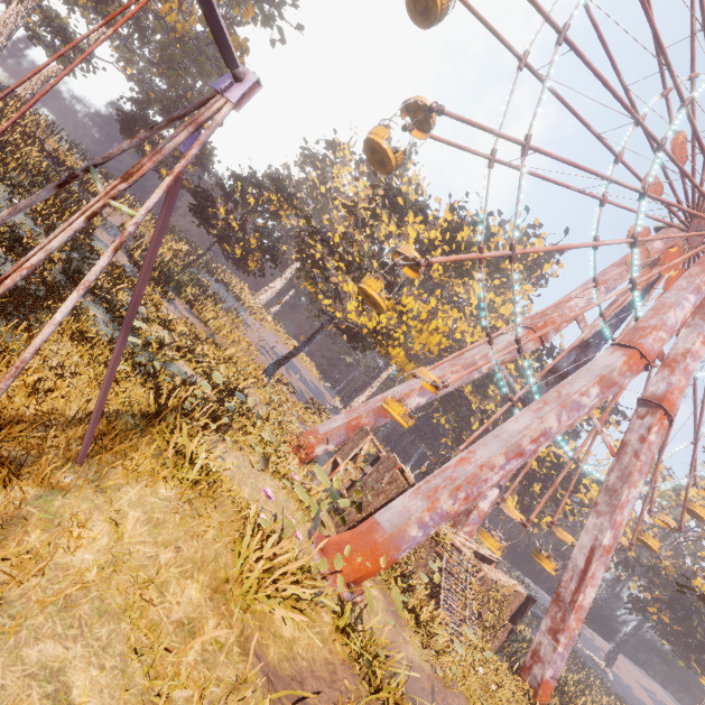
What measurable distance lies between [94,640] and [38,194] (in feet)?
17.7

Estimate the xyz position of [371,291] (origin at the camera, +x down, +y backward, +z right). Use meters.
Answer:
(-2.41, -14.34, 0.76)

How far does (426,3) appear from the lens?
13.1m

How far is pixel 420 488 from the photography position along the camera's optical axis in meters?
13.5

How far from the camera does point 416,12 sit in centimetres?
1365

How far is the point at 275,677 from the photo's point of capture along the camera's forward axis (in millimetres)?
6202

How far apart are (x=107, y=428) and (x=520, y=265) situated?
5107 cm

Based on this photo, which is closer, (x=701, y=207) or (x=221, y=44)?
(x=221, y=44)

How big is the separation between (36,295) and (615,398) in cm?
2643

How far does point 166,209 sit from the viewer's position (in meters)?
4.37

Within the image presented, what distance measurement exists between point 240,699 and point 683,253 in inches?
1072

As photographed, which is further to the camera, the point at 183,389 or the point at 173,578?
the point at 183,389

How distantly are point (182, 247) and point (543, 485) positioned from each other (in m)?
47.6

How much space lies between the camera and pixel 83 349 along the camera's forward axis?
31.8 ft

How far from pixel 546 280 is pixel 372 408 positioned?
44.6m

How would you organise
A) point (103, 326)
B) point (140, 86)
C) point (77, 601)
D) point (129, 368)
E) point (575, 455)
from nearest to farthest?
point (77, 601) < point (129, 368) < point (103, 326) < point (575, 455) < point (140, 86)

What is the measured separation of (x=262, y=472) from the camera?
1346cm

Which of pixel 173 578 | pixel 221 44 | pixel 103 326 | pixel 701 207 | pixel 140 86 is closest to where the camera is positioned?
pixel 221 44

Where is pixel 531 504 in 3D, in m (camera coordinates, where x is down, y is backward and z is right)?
(19.31, -45.37, 22.70)

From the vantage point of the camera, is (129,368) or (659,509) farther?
(659,509)

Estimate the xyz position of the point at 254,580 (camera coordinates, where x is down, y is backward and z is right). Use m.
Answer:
(4.27, -6.69, -1.82)

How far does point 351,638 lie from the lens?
337 inches

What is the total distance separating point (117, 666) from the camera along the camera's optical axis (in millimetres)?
4486
